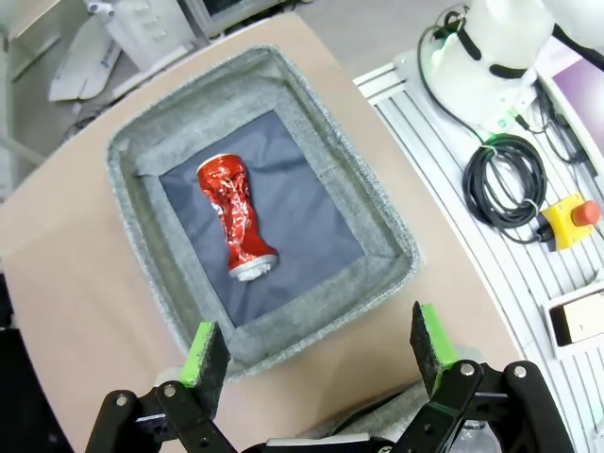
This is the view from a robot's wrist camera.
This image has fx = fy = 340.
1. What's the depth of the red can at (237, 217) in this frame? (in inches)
13.1 inches
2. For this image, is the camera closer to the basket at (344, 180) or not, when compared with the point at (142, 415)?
no
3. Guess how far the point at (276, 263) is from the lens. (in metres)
0.363 metres
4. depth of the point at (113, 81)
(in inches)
58.0 inches
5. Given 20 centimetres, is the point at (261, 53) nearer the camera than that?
no
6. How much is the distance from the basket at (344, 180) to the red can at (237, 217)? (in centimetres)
12.3 centimetres
